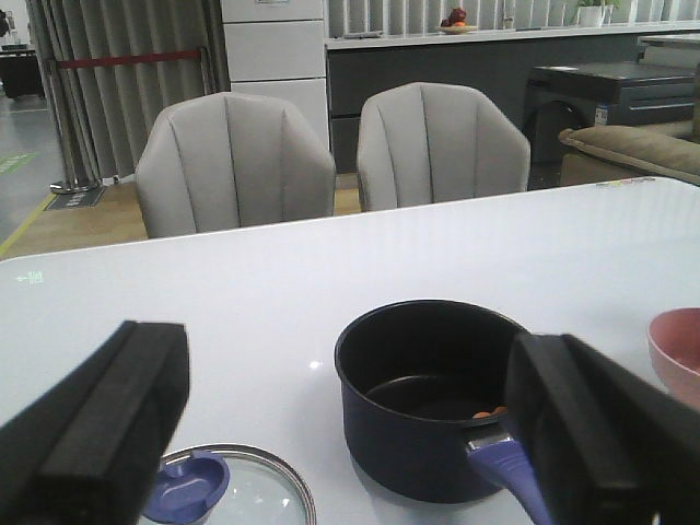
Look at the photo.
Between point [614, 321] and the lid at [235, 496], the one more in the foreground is the lid at [235, 496].
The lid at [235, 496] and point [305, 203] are 0.9 metres apart.
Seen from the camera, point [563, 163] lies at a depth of 1.8 metres.
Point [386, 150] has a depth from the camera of 1.3 metres.
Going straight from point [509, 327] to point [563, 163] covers 1.5 metres.
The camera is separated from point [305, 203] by 1.3 metres.
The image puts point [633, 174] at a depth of 1.6 metres.
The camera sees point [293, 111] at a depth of 1.3 metres.
